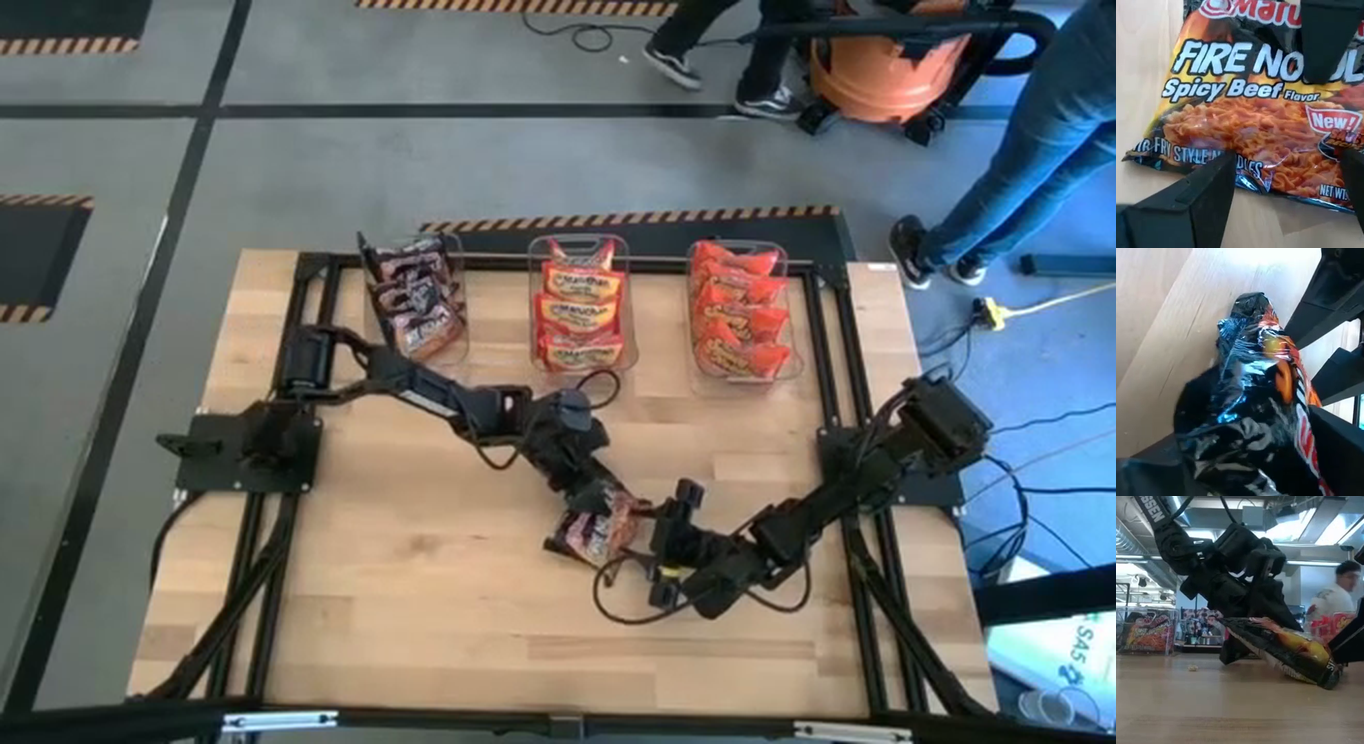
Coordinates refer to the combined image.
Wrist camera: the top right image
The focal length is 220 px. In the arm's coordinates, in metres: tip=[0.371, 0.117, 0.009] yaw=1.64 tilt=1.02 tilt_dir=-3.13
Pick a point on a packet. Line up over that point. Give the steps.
Packet: at (1275, 117)
Going straight down, the gripper lands at: (1290, 162)
Offset right in the image: about -0.009 m
Offset up in the image: about 0.014 m
Image right, in the arm's axes = (cos(yaw), sin(yaw)) = (cos(1.64), sin(1.64)) = (-0.069, 0.998)
Image up, in the arm's axes = (-sin(yaw), cos(yaw)) = (-0.998, -0.069)
Move = offset right * image right + offset up * image up = -0.009 * (-0.069, 0.998) + 0.014 * (-0.998, -0.069) = (-0.013, -0.010) m
New position = tip + move = (0.371, 0.117) + (-0.013, -0.010) = (0.358, 0.107) m
Length of the move = sqrt((-0.013)^2 + (-0.010)^2) = 0.016 m
Lined up to begin with (within 0.02 m)? 0.016 < 0.02, so yes
